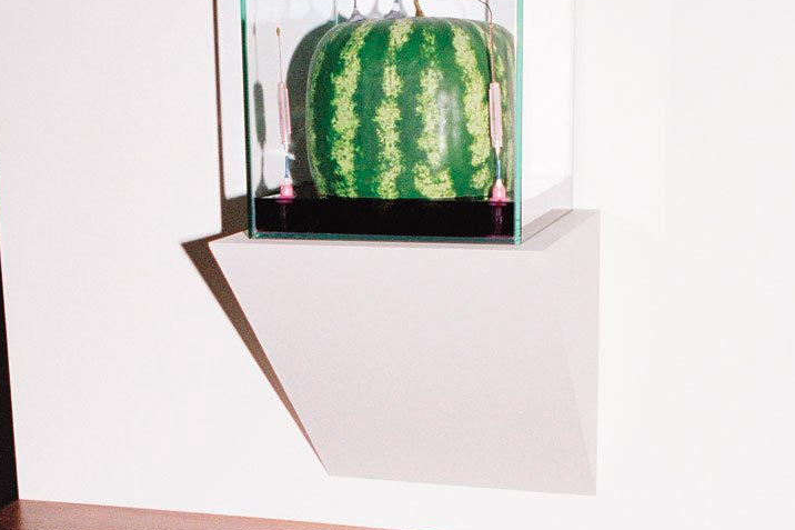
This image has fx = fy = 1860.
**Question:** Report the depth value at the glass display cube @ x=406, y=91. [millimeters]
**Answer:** 1841 mm.

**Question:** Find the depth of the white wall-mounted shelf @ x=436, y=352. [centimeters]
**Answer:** 196.3 cm.

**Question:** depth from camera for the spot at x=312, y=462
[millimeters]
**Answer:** 2248 mm.

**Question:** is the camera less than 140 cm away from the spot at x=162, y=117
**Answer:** No.

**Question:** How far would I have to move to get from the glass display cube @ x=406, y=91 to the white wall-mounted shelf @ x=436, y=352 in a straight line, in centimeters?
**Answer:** 28.9 cm.

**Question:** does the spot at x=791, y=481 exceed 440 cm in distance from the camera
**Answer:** No.

